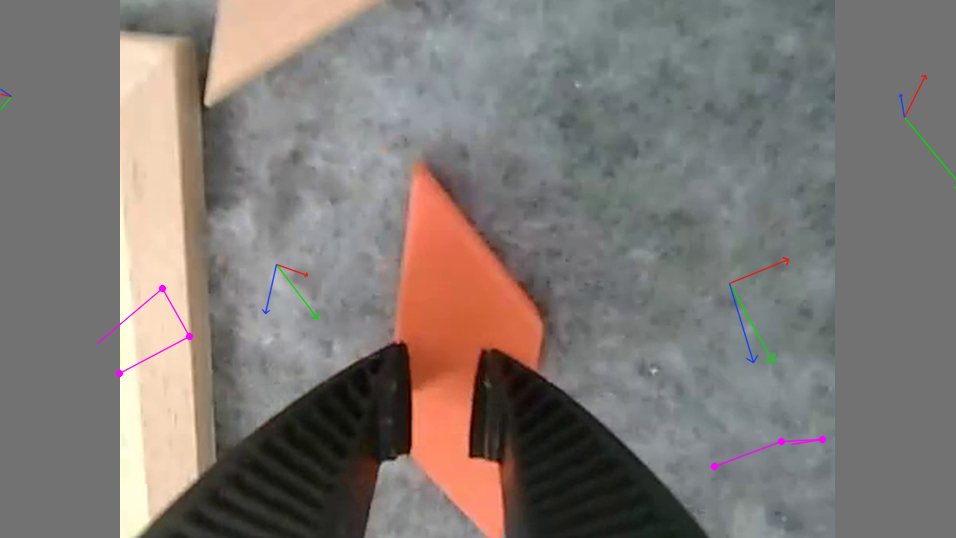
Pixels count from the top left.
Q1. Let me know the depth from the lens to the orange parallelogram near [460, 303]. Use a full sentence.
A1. The orange parallelogram near [460, 303] has a depth from the camera of 12.3 cm.

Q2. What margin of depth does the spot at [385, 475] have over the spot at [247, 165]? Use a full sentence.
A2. Measured from the camera, the spot at [385, 475] sits behind the spot at [247, 165] by 2.5 cm.

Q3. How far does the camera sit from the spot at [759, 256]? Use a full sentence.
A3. In camera coordinates, the spot at [759, 256] has a depth of 12.6 cm.

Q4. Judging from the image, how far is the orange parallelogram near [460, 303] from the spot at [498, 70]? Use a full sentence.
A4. The direct distance between the orange parallelogram near [460, 303] and the spot at [498, 70] works out to 3.9 cm.

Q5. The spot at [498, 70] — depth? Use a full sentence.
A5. The distance from the camera to the spot at [498, 70] is 11.3 cm.

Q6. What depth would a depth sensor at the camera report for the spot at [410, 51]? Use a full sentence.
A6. The z-distance from the camera to the spot at [410, 51] is 11.1 cm.

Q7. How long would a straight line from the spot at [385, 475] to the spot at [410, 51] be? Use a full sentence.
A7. The Euclidean distance from the spot at [385, 475] to the spot at [410, 51] measures 8.2 cm.

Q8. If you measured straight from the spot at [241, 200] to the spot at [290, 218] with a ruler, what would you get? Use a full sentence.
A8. Measured point to point, the spot at [241, 200] and the spot at [290, 218] are 0.9 cm apart.

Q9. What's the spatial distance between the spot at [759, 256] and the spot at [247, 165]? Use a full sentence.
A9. Between the spot at [759, 256] and the spot at [247, 165], the distance is 8.8 cm.

